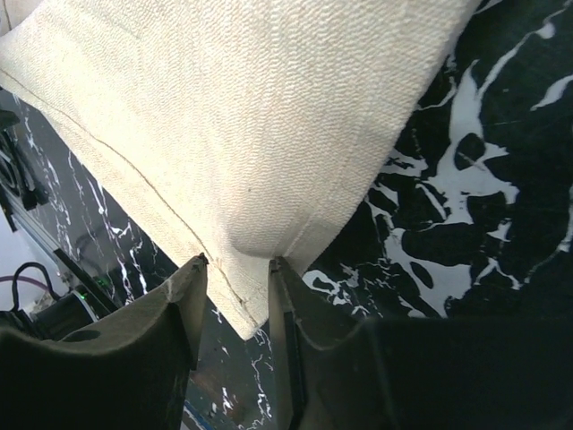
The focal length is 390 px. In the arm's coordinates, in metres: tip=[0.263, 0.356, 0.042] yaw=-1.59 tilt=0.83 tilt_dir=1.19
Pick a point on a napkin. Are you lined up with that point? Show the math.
Napkin: pixel (233, 133)
Where the gripper would land, going straight down: (255, 251)
Offset right in the picture: about -0.014 m
Offset up in the picture: about 0.045 m
Picture right, in the arm's axes = (cos(yaw), sin(yaw)) = (cos(-1.59), sin(-1.59)) = (-0.019, -1.000)
Picture up, in the arm's axes = (-sin(yaw), cos(yaw)) = (1.000, -0.019)
Move = offset right * picture right + offset up * picture up = -0.014 * (-0.019, -1.000) + 0.045 * (1.000, -0.019) = (0.045, 0.013) m
Goal = tip + move = (0.263, 0.356) + (0.045, 0.013) = (0.308, 0.369) m
Length of the move = sqrt(0.045^2 + 0.013^2) = 0.047 m
Lined up (within 0.02 m)? 0.047 >= 0.02, so no
